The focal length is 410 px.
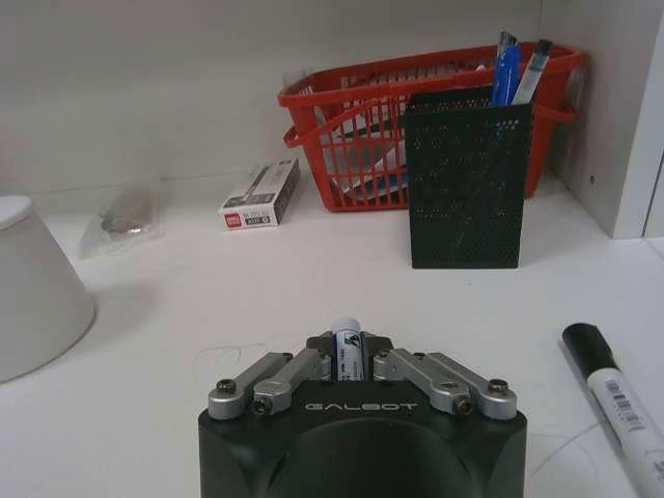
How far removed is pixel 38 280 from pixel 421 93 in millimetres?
291

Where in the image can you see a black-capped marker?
[612, 398]

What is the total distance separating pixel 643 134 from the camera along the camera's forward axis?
25.3 cm

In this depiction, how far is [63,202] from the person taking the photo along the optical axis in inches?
23.26

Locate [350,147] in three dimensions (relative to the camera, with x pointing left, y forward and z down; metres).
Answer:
(-0.020, 0.351, -0.091)

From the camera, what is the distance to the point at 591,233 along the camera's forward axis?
30.1cm

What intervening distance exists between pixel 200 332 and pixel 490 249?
0.204 metres

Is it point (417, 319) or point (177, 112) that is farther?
point (177, 112)

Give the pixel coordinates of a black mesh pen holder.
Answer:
(464, 176)

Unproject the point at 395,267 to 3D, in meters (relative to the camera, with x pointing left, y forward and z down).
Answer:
(-0.051, 0.305, 0.011)

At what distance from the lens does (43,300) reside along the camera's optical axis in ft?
0.856

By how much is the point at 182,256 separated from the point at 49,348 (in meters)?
0.133

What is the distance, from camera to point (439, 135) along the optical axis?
0.246 meters

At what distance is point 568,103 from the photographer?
35.6 centimetres

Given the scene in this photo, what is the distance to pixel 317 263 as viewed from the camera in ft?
1.073

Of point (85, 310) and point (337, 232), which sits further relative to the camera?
point (337, 232)

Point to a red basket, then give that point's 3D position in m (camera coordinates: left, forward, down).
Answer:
(364, 114), at (-0.030, 0.325, -0.111)

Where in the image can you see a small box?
(259,194)

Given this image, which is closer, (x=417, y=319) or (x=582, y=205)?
(x=417, y=319)

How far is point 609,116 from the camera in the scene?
0.287 meters

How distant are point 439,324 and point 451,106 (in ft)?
0.532
